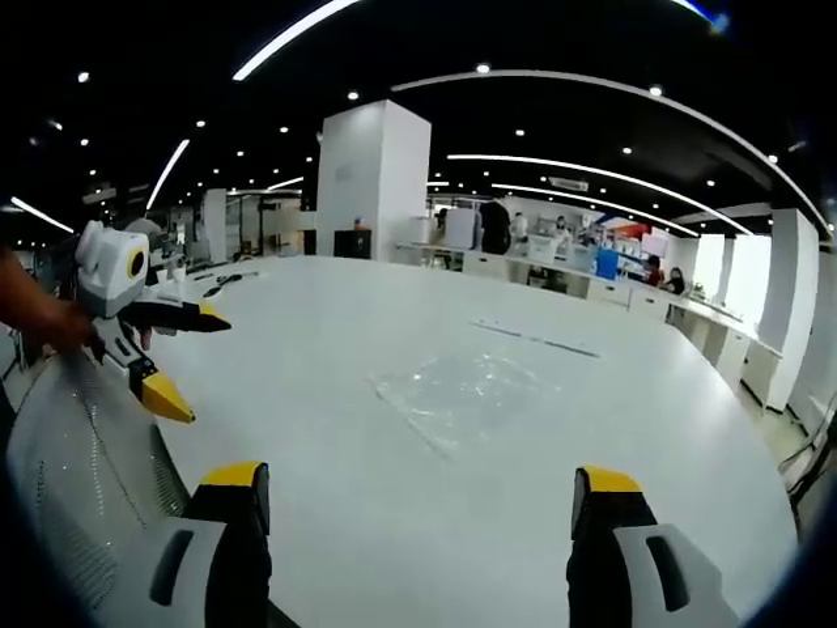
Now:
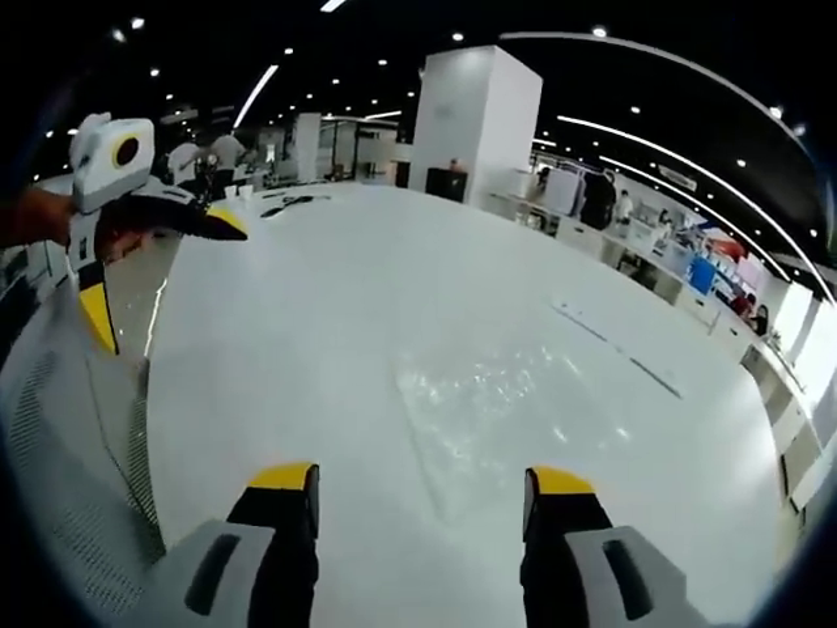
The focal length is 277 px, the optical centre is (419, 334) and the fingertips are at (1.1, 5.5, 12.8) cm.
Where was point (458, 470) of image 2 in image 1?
[449, 431]
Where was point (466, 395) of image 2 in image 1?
[432, 388]
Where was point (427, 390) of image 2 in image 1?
[401, 390]
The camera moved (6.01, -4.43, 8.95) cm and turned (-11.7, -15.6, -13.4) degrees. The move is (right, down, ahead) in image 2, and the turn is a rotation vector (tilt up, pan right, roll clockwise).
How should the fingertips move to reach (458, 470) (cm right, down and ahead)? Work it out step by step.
In image 1: (449, 431)
Lens distortion: too large to triangulate
Estimated depth ≈ 18.9 cm
Right of the camera ≈ 3.0 cm
Down from the camera ≈ 10.2 cm
Offset = (right, down, depth) - fingertips = (3.0, 10.2, 18.9) - (1.1, 5.5, 12.8) = (1.9, 4.7, 6.1) cm
If I closed now, would that point be between the fingertips? no
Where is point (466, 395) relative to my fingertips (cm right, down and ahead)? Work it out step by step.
In image 1: (432, 388)
Lens distortion: small
Without the rotation = (432, 388) rotated by (11.7, 15.6, 13.4) degrees = (502, 343)
Parallax in y = 343 - 395 = -52 px
Pixels from centre = 343 - 334 = 9 px
Depth = (focal length · move down - pixels from centre · move ahead) / parallax = (277 · (-4.43) - 9 · 8.95) / (-52) = (-1227.11 - 80.55) / (-52) = -1307.66 / (-52) = 25.1 cm
Right of the camera ≈ 4.4 cm
Down from the camera ≈ 5.7 cm
Offset = (right, down, depth) - fingertips = (4.4, 5.7, 25.1) - (1.1, 5.5, 12.8) = (3.3, 0.2, 12.3) cm
If I closed now, would that point be between the fingertips? no
